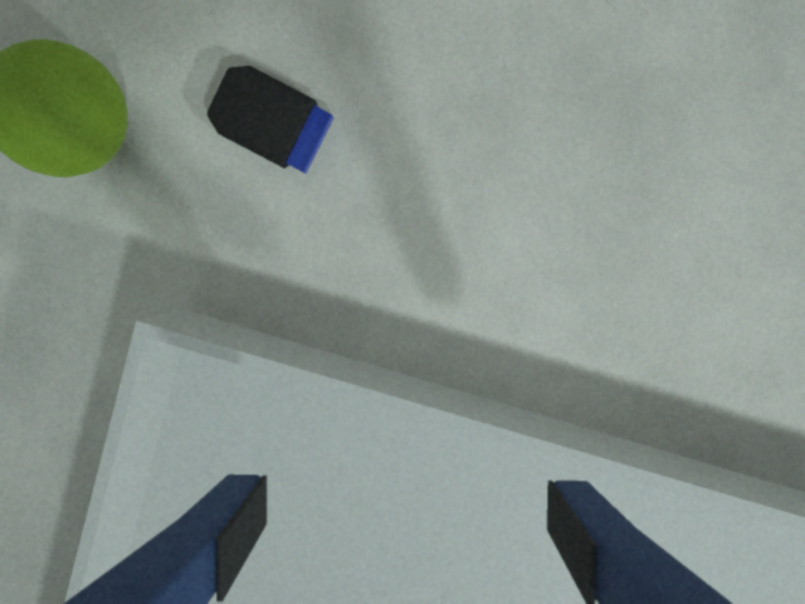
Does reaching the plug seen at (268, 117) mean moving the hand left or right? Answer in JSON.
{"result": "left"}
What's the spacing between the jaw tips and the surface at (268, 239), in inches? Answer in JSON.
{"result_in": 4.4}
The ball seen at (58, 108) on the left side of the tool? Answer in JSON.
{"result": true}
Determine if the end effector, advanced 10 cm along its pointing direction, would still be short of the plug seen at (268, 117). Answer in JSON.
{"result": false}
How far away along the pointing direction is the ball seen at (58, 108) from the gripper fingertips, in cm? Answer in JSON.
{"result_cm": 3.0}
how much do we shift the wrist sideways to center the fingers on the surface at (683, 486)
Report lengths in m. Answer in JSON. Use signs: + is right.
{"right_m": 0.085}
